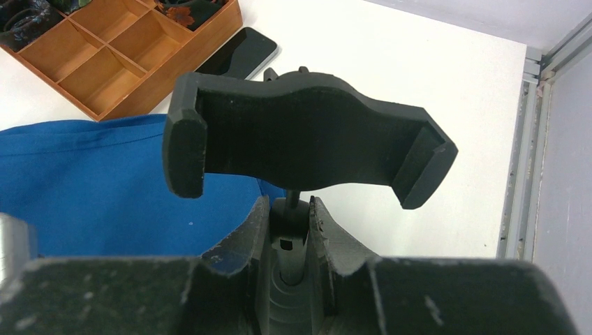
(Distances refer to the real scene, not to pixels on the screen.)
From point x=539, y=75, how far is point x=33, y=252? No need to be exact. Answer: The distance from point x=539, y=75 to point x=33, y=252 is 25 inches.
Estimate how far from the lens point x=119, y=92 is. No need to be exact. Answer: The range from the camera to point x=119, y=92 is 17 inches.
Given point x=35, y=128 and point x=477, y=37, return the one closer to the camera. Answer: Weighing point x=35, y=128 against point x=477, y=37 for camera distance, the nearer is point x=35, y=128.
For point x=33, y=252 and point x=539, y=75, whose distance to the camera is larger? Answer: Out of point x=33, y=252 and point x=539, y=75, the one further from the camera is point x=539, y=75.
